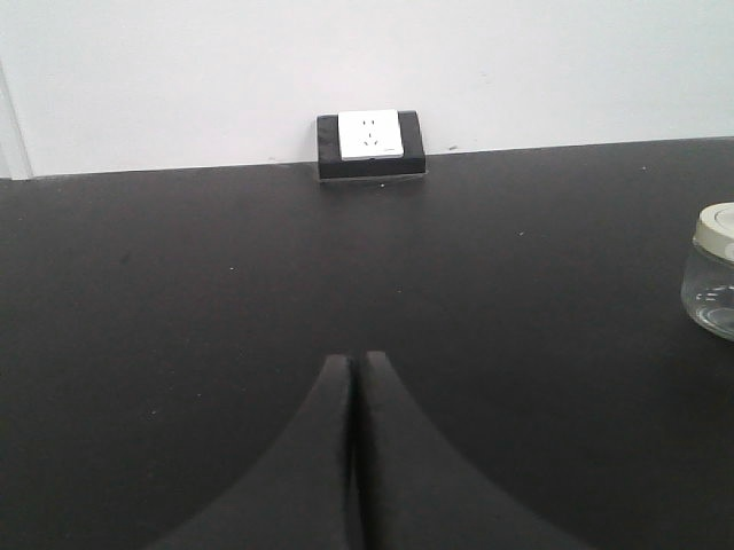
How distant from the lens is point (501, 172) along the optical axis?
0.753 meters

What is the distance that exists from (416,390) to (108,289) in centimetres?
30.6

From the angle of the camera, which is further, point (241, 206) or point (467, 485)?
point (241, 206)

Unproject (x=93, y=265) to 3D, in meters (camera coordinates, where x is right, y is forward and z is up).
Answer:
(-0.258, 0.557, -0.015)

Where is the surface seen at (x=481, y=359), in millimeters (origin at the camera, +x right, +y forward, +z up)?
(90, 396, -77)

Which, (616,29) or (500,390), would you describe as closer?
(500,390)

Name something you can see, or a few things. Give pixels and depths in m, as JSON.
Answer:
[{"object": "glassware", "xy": [716, 269], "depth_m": 0.382}]

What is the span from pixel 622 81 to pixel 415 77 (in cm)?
30.3

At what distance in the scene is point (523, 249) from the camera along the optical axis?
0.548 m

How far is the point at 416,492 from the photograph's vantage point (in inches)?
2.66

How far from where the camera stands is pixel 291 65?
0.784 m

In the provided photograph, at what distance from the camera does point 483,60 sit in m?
0.793

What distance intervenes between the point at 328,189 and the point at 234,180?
0.142 meters

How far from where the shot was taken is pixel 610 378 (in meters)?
0.372

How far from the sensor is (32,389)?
1.270ft

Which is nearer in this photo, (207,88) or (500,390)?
(500,390)

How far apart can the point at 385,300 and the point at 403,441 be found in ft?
1.291

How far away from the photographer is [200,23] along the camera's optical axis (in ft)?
2.465
